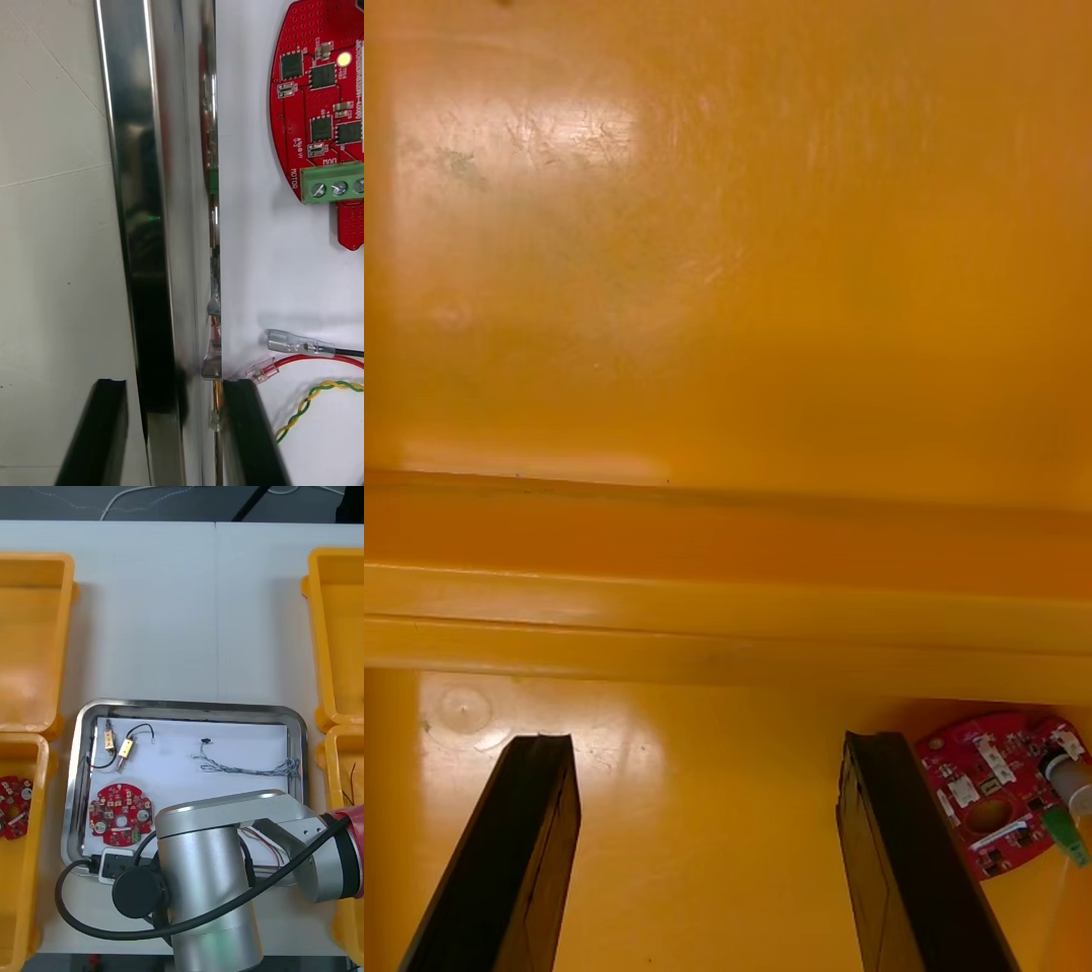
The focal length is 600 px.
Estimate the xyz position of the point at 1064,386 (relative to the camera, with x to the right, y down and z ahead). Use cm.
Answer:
(11.9, -2.9, 20.1)

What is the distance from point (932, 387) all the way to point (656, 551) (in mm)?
109

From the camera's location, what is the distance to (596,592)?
5.96 inches

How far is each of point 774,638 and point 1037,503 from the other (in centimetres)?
11.9

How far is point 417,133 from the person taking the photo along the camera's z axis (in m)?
0.18

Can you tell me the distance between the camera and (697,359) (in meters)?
0.20

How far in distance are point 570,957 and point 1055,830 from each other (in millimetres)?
215

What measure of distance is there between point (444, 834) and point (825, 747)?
16.5 centimetres

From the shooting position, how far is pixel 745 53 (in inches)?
6.97

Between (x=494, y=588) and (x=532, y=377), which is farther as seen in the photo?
(x=532, y=377)

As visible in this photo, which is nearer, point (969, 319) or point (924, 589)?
point (924, 589)

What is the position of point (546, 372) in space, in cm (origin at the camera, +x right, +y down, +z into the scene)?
(-5.6, -3.3, 20.1)

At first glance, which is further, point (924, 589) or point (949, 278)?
point (949, 278)

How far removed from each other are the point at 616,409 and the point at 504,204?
73mm

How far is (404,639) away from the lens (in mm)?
155

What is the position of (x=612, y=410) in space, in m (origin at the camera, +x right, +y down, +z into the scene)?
(-0.035, -0.021, 0.204)

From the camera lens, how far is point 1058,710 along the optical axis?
228 mm

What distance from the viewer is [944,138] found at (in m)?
0.18

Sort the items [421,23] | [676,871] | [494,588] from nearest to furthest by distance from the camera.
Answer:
1. [494,588]
2. [421,23]
3. [676,871]

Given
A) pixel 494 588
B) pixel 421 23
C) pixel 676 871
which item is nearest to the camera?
pixel 494 588

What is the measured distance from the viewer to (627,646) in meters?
0.15

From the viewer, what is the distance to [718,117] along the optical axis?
18.1 centimetres

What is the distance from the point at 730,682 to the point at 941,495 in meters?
0.10
